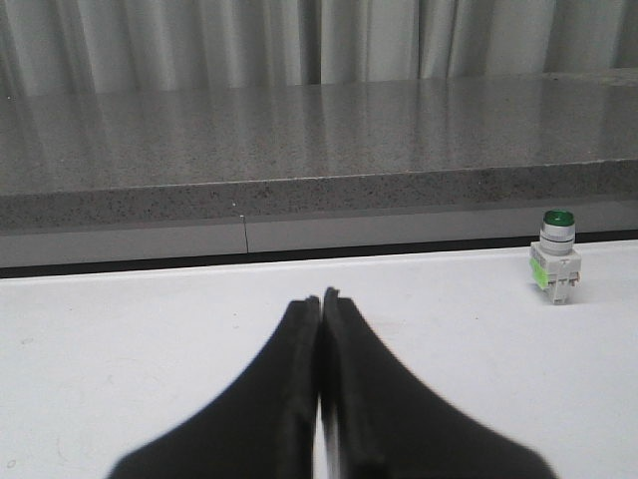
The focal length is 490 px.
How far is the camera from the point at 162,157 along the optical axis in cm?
60.0

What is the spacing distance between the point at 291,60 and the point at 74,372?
820 millimetres

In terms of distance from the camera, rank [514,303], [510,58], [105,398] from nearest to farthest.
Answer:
[105,398] → [514,303] → [510,58]

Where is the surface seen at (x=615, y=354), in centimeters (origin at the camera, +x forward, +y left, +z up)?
(38.0, -22.8, -10.6)

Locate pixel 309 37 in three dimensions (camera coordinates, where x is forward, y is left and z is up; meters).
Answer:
(1.049, 0.022, 0.384)

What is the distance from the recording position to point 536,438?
12.40 inches

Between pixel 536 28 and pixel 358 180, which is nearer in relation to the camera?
pixel 358 180

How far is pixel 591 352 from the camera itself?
384 millimetres

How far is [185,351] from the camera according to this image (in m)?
0.408

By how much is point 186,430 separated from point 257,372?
0.020 metres

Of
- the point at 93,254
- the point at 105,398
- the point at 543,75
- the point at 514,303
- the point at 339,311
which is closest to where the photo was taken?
the point at 339,311

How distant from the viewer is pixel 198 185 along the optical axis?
0.500 m

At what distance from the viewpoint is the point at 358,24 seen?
1051 millimetres

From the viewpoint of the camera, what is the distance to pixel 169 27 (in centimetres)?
103.1

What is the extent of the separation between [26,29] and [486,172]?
1004mm

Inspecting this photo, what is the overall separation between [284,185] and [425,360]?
0.222 meters

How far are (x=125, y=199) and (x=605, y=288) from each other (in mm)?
474

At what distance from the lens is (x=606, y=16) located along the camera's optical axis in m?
1.081

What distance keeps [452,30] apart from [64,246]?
34.32 inches

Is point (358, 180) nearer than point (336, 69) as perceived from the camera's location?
Yes

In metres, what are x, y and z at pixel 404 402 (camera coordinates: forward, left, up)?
(0.074, -0.013, -0.028)

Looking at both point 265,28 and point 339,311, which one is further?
point 265,28

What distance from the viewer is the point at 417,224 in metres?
0.540
